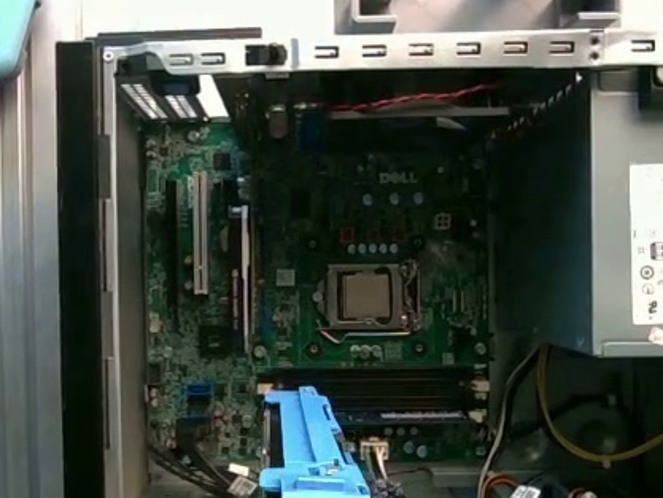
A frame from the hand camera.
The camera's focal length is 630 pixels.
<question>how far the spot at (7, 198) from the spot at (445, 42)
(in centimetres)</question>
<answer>33.8 cm.</answer>
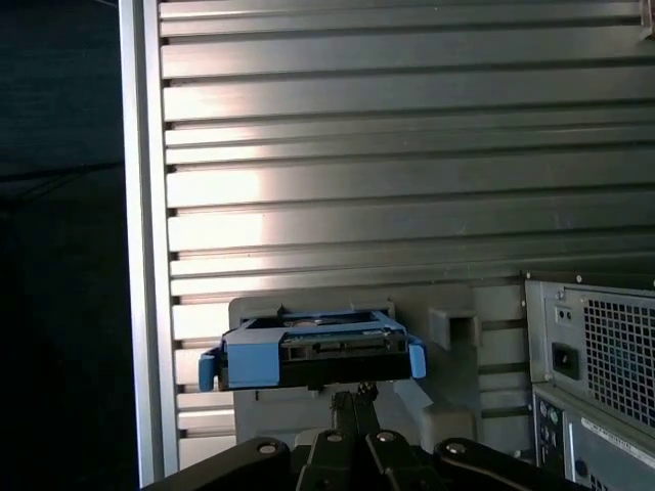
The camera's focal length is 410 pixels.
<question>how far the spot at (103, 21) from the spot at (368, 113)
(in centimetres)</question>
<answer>116.6 cm.</answer>
